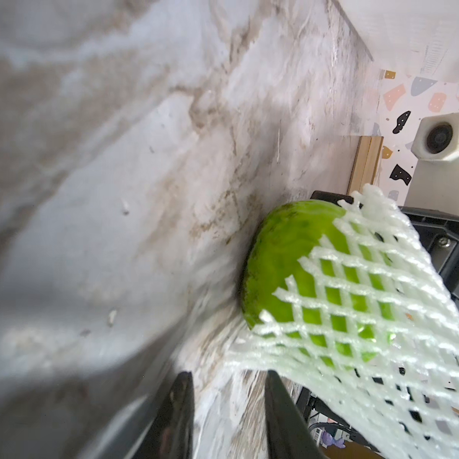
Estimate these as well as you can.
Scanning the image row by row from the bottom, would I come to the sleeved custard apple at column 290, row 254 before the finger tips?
no
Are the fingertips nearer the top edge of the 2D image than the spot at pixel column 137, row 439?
yes
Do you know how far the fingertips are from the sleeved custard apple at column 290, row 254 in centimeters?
5.1 cm
